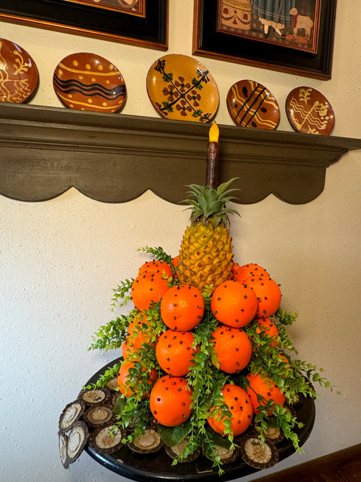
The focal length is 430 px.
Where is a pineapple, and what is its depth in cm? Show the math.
Pixel: (207, 238)
Edge pixels: (200, 290), (213, 188)
Size in the image = √((213 − 200)² + (290 − 188)²) = 103 px
Physical size ≈ 18.1 cm
Distance from the camera = focal length × physical size / size in the image = 430 × 18.1 / 103 = 75.6 cm
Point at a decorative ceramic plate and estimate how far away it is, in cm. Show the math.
Pixel: (182, 89)
Edge pixels: (151, 66), (215, 112)
Size in the image = √((215 − 151)² + (112 − 66)²) = 79 px
Physical size ≈ 18.0 cm
Distance from the camera = focal length × physical size / size in the image = 430 × 18.0 / 79 = 98.0 cm
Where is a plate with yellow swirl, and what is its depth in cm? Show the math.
Pixel: (89, 83)
Edge pixels: (55, 70), (126, 97)
Size in the image = √((126 − 55)² + (97 − 70)²) = 76 px
Physical size ≈ 16.0 cm
Distance from the camera = focal length × physical size / size in the image = 430 × 16.0 / 76 = 90.5 cm
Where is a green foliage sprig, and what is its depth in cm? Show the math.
Pixel: (112, 333)
Edge pixels: (88, 349), (134, 312)
Size in the image = √((134 − 88)² + (349 − 312)²) = 59 px
Physical size ≈ 11.2 cm
Distance from the camera = focal length × physical size / size in the image = 430 × 11.2 / 59 = 81.6 cm
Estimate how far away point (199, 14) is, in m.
0.968
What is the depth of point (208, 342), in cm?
69.4
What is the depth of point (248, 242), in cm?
111.2
